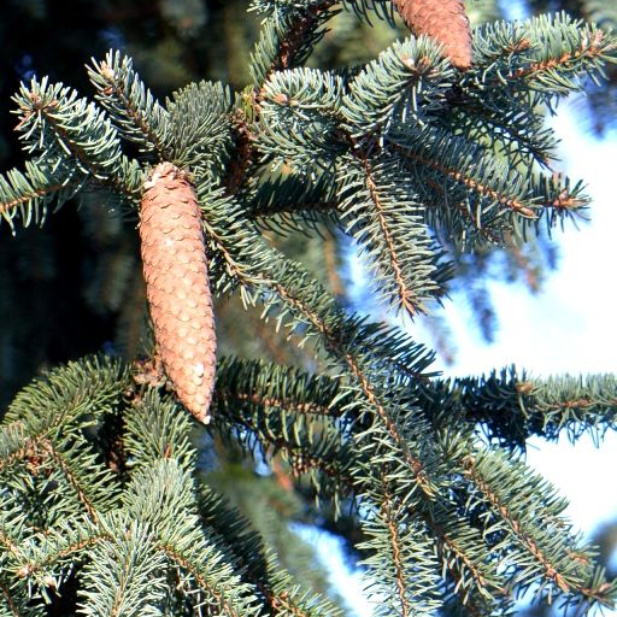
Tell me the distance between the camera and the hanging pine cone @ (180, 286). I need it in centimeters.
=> 95.6 cm
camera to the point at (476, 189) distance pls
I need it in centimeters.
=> 99.1 cm
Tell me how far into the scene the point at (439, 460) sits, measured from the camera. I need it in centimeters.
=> 101.1 cm
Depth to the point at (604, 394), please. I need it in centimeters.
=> 104.0 cm
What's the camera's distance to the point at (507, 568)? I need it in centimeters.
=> 102.7 cm
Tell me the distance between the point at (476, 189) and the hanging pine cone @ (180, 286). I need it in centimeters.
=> 15.7 cm
